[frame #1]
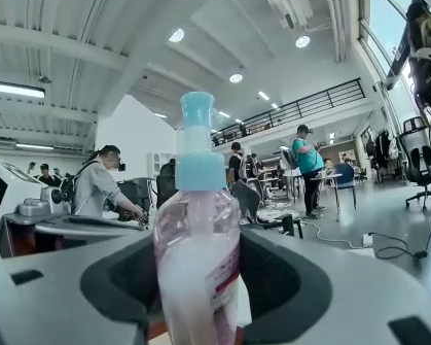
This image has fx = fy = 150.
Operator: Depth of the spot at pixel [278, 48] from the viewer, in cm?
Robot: 436
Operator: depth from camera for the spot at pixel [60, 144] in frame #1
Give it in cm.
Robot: 311
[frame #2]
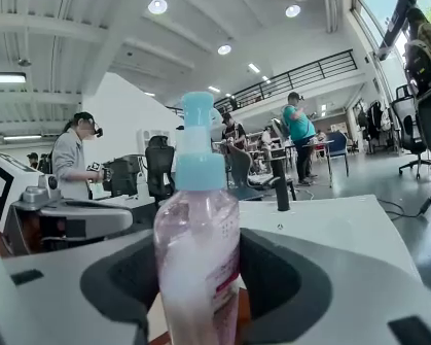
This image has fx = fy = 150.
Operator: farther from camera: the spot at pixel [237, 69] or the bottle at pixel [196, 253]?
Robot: spot at pixel [237, 69]
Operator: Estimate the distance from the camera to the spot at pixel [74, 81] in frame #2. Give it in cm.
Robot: 182
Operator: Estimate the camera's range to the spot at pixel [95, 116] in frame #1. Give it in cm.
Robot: 260
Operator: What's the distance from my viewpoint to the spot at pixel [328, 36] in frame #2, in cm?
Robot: 343
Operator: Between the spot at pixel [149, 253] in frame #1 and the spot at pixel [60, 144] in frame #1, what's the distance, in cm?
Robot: 529
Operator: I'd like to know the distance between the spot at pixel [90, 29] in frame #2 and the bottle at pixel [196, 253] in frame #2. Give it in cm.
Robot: 235
